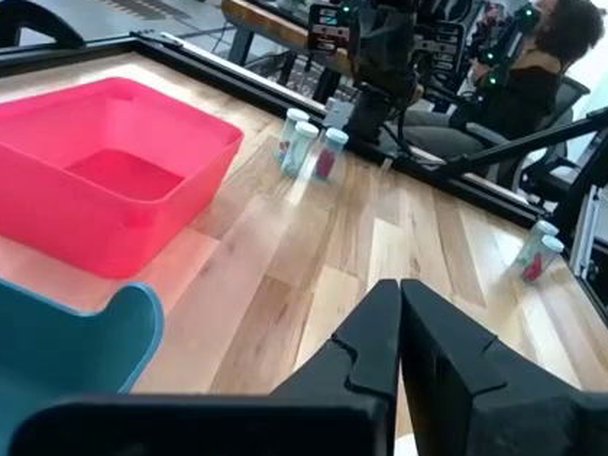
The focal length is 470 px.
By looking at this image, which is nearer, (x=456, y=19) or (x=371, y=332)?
(x=371, y=332)

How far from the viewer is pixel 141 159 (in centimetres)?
48.3

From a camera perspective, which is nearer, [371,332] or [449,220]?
[371,332]

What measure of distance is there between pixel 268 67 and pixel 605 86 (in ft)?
11.916

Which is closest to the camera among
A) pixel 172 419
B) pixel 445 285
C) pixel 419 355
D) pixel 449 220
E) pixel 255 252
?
pixel 172 419

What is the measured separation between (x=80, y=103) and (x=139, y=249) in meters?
0.169

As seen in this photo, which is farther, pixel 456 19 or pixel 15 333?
pixel 456 19

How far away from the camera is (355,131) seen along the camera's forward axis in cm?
74.9

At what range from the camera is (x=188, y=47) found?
0.819 metres

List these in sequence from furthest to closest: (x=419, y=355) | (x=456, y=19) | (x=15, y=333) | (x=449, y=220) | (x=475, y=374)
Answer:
1. (x=449, y=220)
2. (x=456, y=19)
3. (x=15, y=333)
4. (x=419, y=355)
5. (x=475, y=374)

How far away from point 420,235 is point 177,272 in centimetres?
32.3

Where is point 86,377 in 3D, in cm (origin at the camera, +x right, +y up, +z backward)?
(-10.3, -7.2, -24.0)

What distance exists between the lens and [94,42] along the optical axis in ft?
2.177

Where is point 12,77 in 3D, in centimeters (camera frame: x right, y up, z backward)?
(-30.4, 15.8, -52.8)

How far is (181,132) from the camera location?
46.5 cm

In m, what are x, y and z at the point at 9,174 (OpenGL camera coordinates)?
(-0.174, 0.032, -0.301)

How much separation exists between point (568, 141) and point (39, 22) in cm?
77.5

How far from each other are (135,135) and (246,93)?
31.5 centimetres

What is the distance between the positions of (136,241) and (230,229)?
0.418 ft

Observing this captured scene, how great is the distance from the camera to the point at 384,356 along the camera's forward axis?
0.223ft

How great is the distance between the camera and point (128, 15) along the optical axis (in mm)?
4176

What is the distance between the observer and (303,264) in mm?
431

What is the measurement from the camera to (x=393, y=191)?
67.1 cm
